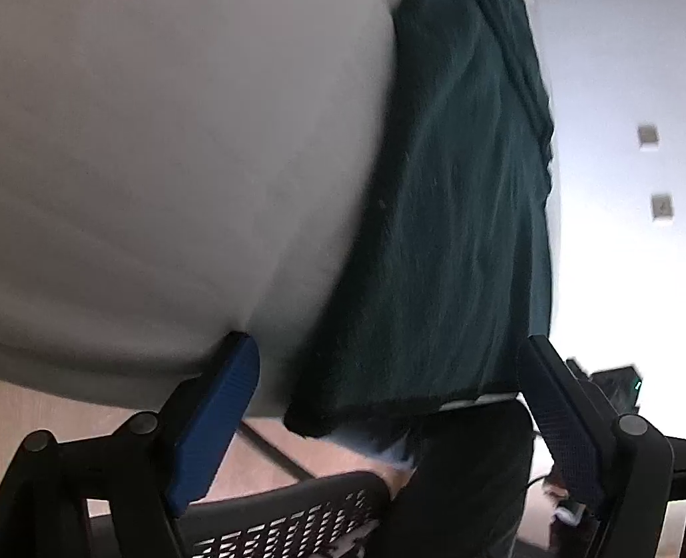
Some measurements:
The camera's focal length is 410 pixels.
Quick one: the spot at 685,279 nearer the lens than the spot at 362,145? True or false?
false
Please report the distance between the lens and the spot at 550,435. (in cm)
Along the camera's viewing axis, the spot at 550,435 is 8.9 centimeters out.
How much farther away does the spot at 647,255 sit than the spot at 79,111? (in cm)
The extra depth of the spot at 647,255 over the spot at 79,111 is 149.9 centimeters.
Is the spot at 223,142 at less than 7 centimeters from the camera? True or false?
false
The spot at 211,232 — depth? (in cm)
In this image, the depth of the spot at 211,232 is roughly 11.4 centimeters.
If I drew a straight line from the spot at 362,145 to the spot at 79,111, how long would it be? (in cm)
The Euclidean distance from the spot at 362,145 to the spot at 79,111 measures 12.0 centimeters.
